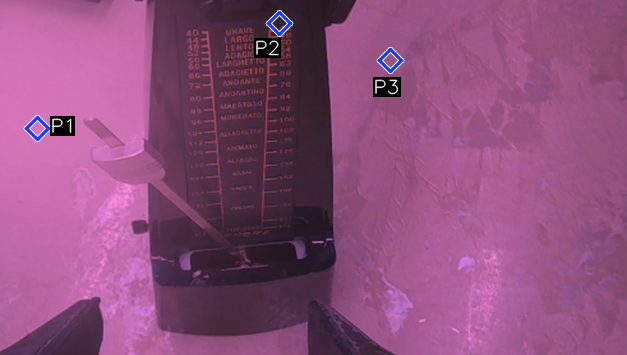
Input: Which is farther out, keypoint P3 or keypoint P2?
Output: Keypoint P3.
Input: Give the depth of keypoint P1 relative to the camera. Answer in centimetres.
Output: 31.7 cm.
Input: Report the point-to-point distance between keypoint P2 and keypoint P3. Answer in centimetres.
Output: 23.9 cm.
